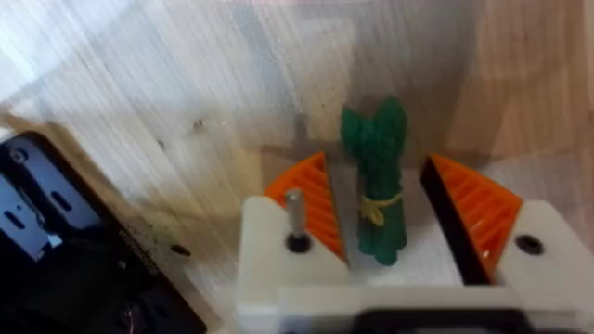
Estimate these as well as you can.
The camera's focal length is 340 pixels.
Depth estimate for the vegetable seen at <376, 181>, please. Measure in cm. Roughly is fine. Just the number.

19

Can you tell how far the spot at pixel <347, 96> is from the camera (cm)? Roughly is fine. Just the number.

19

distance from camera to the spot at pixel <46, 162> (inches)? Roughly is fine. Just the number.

8

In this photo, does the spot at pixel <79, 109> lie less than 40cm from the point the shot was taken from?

Yes

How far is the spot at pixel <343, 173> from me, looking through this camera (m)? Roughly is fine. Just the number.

0.21

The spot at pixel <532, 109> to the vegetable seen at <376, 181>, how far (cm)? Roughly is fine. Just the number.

9

